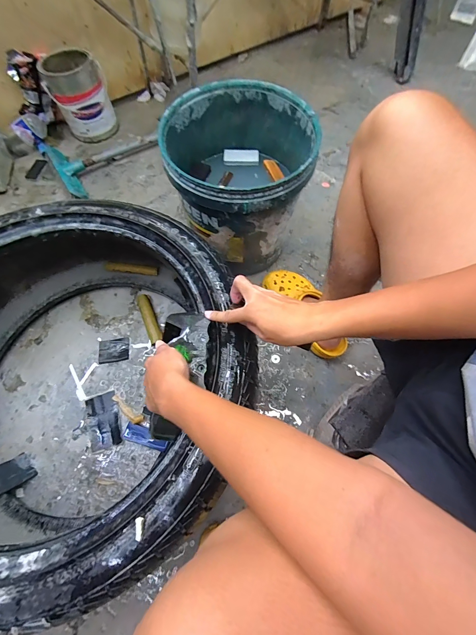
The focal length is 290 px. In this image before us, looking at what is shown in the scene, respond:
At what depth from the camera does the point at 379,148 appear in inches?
14.14

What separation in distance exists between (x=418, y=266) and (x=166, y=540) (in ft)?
1.525

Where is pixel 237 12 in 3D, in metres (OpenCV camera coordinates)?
(-0.002, -1.163, 1.114)

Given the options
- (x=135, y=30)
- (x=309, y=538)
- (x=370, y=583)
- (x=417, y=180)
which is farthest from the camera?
(x=135, y=30)

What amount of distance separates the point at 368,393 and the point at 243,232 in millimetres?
386

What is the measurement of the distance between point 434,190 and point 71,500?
80.5 cm

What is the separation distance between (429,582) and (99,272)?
0.821 metres

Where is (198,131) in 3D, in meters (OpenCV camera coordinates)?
(-0.092, -0.432, 0.681)

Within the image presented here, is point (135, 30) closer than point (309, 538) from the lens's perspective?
No

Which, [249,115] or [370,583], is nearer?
[370,583]

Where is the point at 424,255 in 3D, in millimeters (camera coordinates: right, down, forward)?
(231, -76, 363)

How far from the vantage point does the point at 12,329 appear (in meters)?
0.701

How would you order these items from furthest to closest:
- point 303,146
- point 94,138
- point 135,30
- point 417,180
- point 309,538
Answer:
point 94,138, point 135,30, point 303,146, point 417,180, point 309,538

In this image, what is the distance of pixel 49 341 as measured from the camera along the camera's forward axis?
2.402 feet

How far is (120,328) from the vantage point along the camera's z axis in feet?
2.434

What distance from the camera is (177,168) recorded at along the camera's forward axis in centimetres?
50.9

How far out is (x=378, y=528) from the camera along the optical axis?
161 millimetres

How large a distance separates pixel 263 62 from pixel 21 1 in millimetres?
860

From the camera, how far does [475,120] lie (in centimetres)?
109.5

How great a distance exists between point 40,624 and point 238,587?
33.2 centimetres

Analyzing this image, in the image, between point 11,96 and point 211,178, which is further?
point 11,96

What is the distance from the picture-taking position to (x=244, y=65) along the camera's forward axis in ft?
4.060

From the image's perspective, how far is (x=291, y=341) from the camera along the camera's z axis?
0.376 metres
